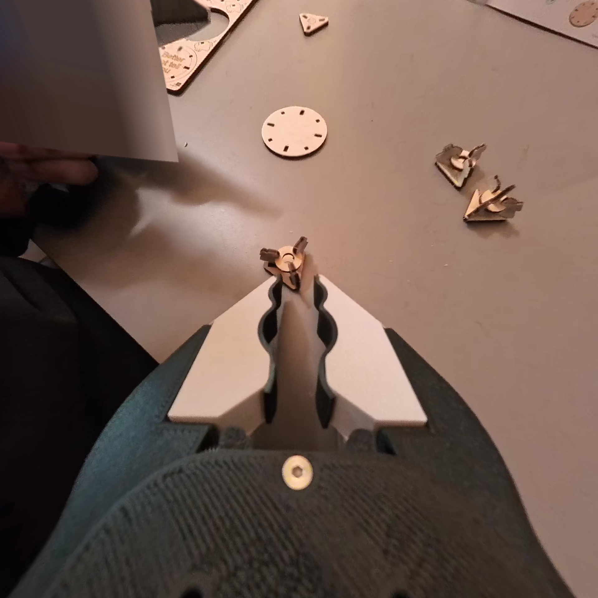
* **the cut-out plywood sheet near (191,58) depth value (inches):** 9
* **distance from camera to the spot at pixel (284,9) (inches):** 10
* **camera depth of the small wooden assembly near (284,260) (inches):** 6
